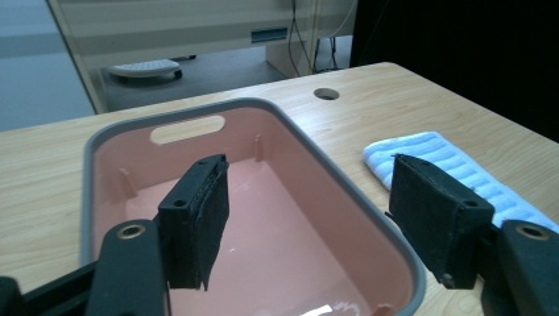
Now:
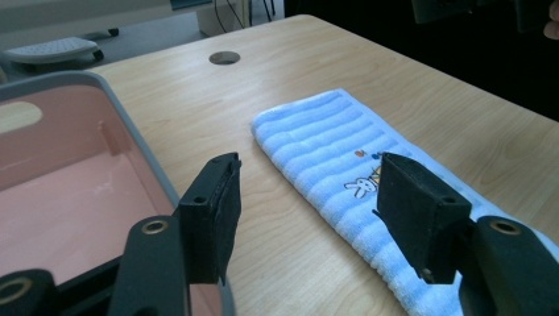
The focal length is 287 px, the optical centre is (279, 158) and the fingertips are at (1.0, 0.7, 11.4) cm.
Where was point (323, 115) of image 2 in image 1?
[422, 151]
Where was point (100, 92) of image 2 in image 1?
[270, 114]
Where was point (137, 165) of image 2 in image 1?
[283, 171]
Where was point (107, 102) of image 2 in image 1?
[277, 122]
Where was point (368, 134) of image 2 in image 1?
[462, 172]
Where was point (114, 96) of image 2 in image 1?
[289, 119]
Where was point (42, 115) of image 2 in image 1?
[223, 126]
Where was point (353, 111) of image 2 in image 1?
[448, 151]
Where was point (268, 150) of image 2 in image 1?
[380, 174]
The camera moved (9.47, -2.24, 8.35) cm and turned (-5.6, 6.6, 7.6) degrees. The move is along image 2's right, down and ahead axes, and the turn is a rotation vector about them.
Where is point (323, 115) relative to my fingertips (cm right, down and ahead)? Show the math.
Same point in image 1: (422, 151)
Lens distortion: small
With the camera's turn undone = (422, 151) rotated by (5.6, -6.6, -7.6) degrees = (380, 108)
Parallax in x = 380 − 323 = 57 px
Pixels from centre = 380 − 279 = 101 px
Depth = (focal length × move right − pixels from centre × move ahead) / parallax = (287 × 9.47 − 101 × 8.35) / 57 = (2717.89 − 843.35) / 57 = 1874.54 / 57 = 32.9 cm
Right of the camera = (x − centre x) × depth / focal length = (323 − 279) × 32.9 / 287 = 5.0 cm
Down from the camera = (y − centre y) × depth / focal length = (115 − 158) × 32.9 / 287 = -4.9 cm
From the fingertips = (right, down, depth) − fingertips = (5.0, -4.9, 32.9) − (1.0, 0.7, 11.4) = (4.0, -5.6, 21.5) cm
Is that point where the fingertips would close? no
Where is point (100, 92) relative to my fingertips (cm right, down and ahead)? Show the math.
Same point in image 1: (270, 114)
Lens distortion: small
With the camera's turn undone = (270, 114) rotated by (5.6, -6.6, -7.6) degrees = (228, 88)
Parallax in x = 228 − 100 = 128 px
Pixels from centre = 228 − 279 = -51 px
Depth = (focal length × move right − pixels from centre × move ahead) / parallax = (287 × 9.47 − (-51) × 8.35) / 128 = (2717.89 − (-425.85)) / 128 = 3143.74 / 128 = 24.6 cm
Right of the camera ≈ -15.5 cm
Down from the camera ≈ -5.7 cm
From the fingertips = (right, down, depth) − fingertips = (-15.5, -5.7, 24.6) − (1.0, 0.7, 11.4) = (-16.5, -6.4, 13.2) cm
Is that point where the fingertips would close? no
